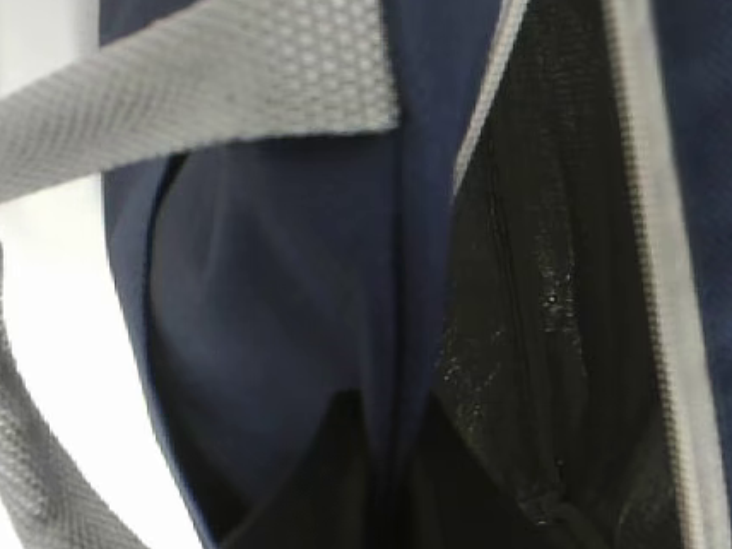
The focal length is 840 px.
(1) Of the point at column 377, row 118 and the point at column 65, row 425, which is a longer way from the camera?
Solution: point at column 65, row 425
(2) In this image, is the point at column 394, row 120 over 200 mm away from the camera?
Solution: no
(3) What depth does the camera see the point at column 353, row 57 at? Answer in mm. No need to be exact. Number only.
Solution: 89
